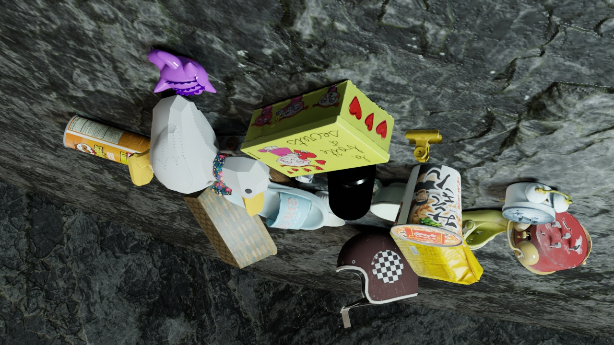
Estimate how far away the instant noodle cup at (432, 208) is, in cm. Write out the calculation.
Opposite edges: (416, 166), (461, 243)
Real span across the line of sight: about 16.0 cm
Span in the image = sqrt((461 - 416)^2 + (243 - 166)^2) = 89 px
Focal length: about 440 px
Depth = focal length * real span / span in the image = 440 * 16.0 / 89 = 79.1 cm
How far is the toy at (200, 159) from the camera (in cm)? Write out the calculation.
Opposite edges: (129, 159), (263, 195)
Real span across the line of sight: about 25.5 cm
Span in the image = sqrt((263 - 129)^2 + (195 - 159)^2) = 139 px
Depth = focal length * real span / span in the image = 440 * 25.5 / 139 = 80.7 cm
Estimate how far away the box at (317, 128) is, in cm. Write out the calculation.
Opposite edges: (240, 147), (394, 123)
Real span across the line of sight: about 24.3 cm
Span in the image = sqrt((394 - 240)^2 + (147 - 123)^2) = 156 px
Depth = focal length * real span / span in the image = 440 * 24.3 / 156 = 68.5 cm
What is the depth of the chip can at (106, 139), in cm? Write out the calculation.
Opposite edges: (66, 124), (148, 150)
Real span across the line of sight: about 19.3 cm
Span in the image = sqrt((148 - 66)^2 + (150 - 124)^2) = 86 px
Depth = focal length * real span / span in the image = 440 * 19.3 / 86 = 98.7 cm
